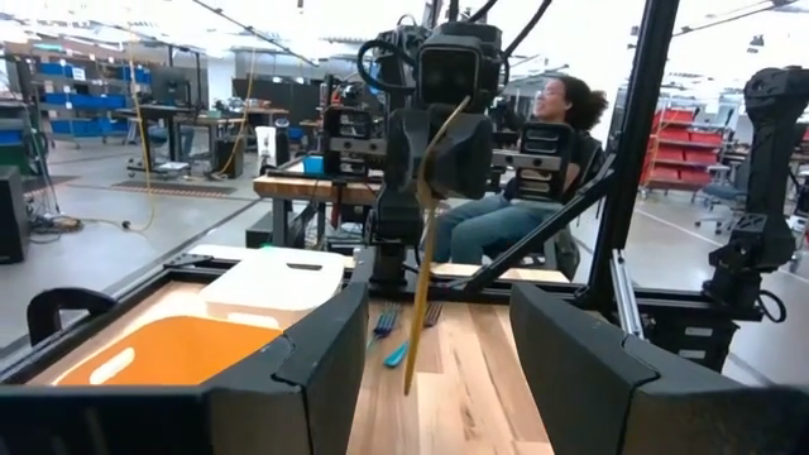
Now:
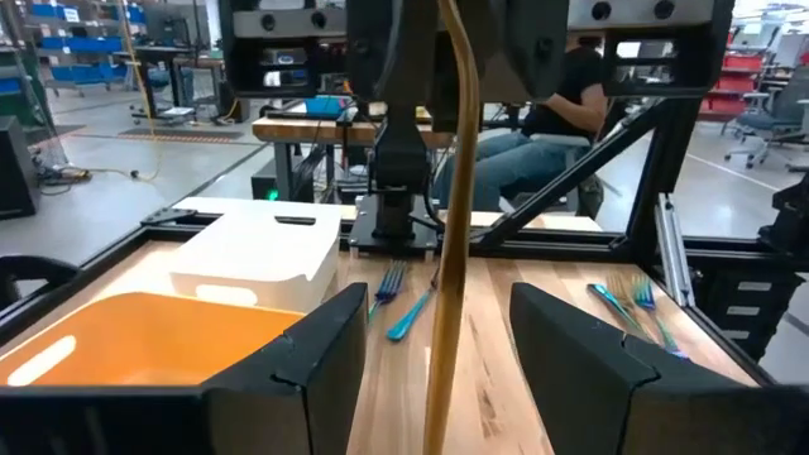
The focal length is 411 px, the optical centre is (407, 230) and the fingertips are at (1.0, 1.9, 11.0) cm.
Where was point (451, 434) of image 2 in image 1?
[439, 438]
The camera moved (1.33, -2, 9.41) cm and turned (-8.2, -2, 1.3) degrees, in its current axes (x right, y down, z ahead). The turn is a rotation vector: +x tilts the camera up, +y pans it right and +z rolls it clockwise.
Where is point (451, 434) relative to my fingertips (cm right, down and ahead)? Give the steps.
Match in image 1: (439, 438)
Lens distortion: small
Corrected for the turn = (439, 438) rotated by (8.2, 2, -1.3) degrees = (455, 368)
Parallax in y = 368 - 434 = -66 px
Pixels from centre = 368 - 230 = 138 px
Depth = (focal length * move down - pixels from centre * move ahead) / parallax = (411 * (-2) - 138 * 9.41) / (-66) = (-822 - 1298.58) / (-66) = -2120.58 / (-66) = 32.1 cm
Right of the camera = (x - centre x) * depth / focal length = (451 - 407) * 32.1 / 411 = 3.4 cm
Down from the camera = (y - centre y) * depth / focal length = (434 - 230) * 32.1 / 411 = 15.9 cm
From the fingertips = (right, down, depth) - fingertips = (3.4, 15.9, 32.1) - (1.0, 1.9, 11.0) = (2.4, 14.0, 21.1) cm
Is that point where the fingertips would close? no
